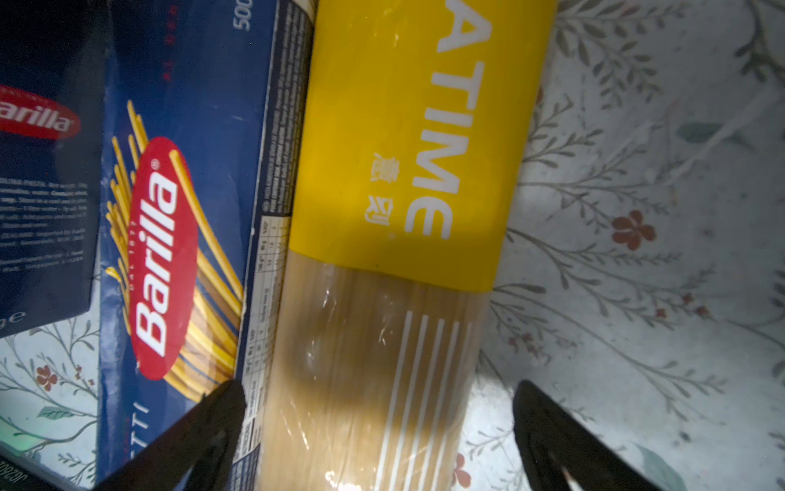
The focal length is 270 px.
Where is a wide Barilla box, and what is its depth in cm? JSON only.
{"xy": [208, 64], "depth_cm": 9.0}
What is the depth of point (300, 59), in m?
0.100
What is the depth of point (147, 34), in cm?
9.3
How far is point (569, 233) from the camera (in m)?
0.109
